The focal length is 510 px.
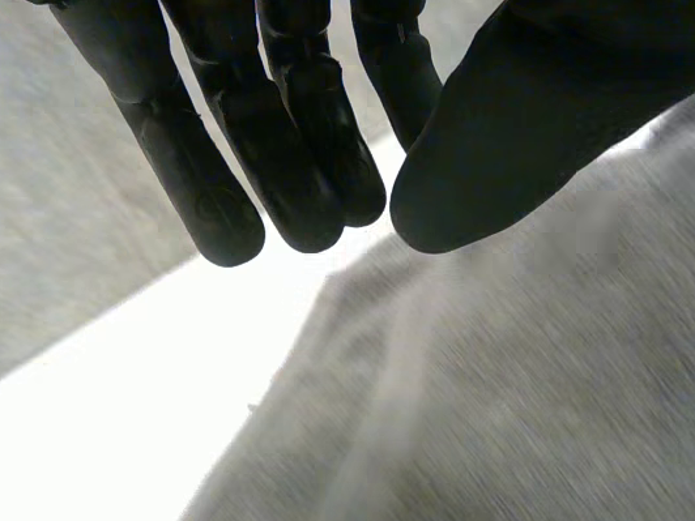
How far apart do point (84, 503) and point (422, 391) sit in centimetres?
20.8

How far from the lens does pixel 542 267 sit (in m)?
0.210

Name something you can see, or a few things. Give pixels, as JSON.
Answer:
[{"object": "towel", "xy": [537, 398]}]

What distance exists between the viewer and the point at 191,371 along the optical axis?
1.247 feet

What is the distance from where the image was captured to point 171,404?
0.347 metres

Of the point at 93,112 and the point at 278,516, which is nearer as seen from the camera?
the point at 278,516

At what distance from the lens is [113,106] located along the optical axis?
662 mm

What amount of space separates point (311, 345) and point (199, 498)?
0.092m

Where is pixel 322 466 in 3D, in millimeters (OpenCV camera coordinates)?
(-10, 86, 213)

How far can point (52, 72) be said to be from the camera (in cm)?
62.2

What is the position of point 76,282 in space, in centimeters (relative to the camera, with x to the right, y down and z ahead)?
(-33.6, 2.8, 64.8)

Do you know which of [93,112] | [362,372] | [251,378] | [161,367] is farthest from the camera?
[93,112]

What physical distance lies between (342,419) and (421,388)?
4.1cm

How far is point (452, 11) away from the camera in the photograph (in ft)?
3.322

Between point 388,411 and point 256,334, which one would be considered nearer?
point 388,411

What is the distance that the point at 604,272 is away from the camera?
189mm

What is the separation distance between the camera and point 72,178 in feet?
2.097

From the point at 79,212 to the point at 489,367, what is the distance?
0.602 m
